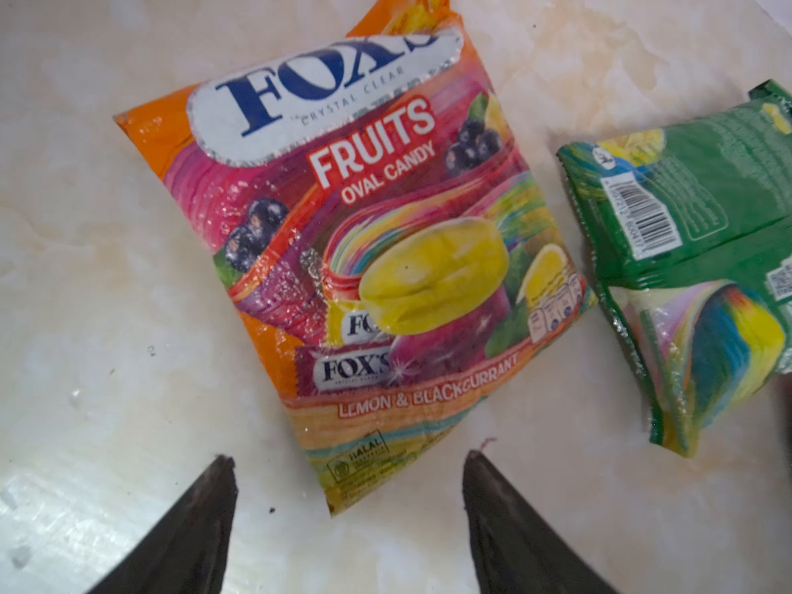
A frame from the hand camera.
Relative to the jaws, the side-to-side position of the green packet is 6.1 inches to the right.
In the wrist camera image, pointing straight at the green packet requires the gripper to move up.
In the gripper's forward direction, the gap from the tips to the green packet measures 3.4 inches.
